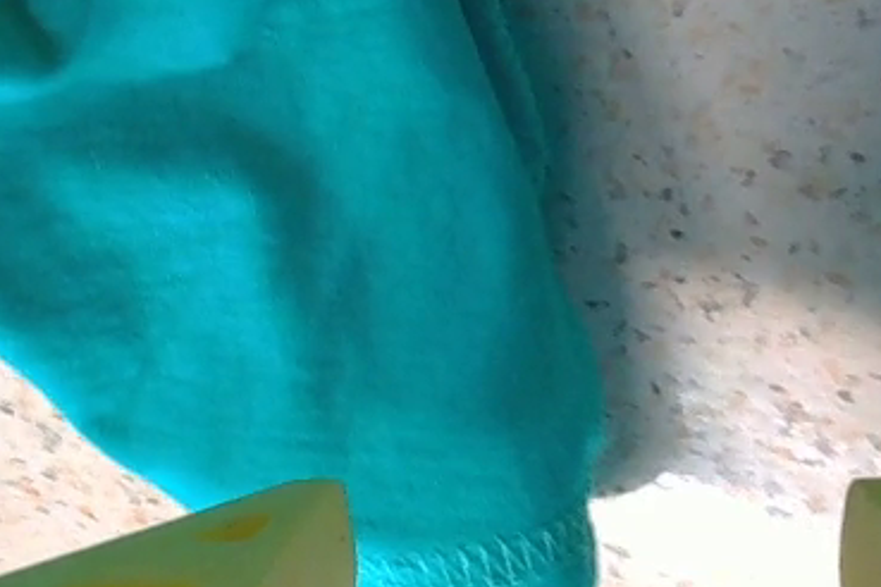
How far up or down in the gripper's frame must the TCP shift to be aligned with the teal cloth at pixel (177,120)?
3.3 cm up
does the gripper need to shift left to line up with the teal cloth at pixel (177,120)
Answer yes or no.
yes
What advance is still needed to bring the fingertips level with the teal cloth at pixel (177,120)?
2.7 cm
